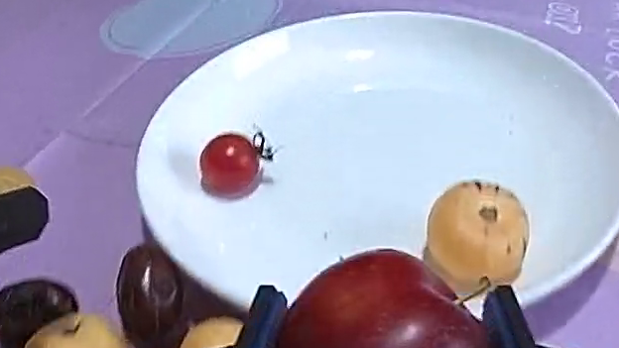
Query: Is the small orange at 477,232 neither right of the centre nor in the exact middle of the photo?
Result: No.
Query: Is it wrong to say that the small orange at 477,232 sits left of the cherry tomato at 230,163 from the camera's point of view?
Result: Yes.
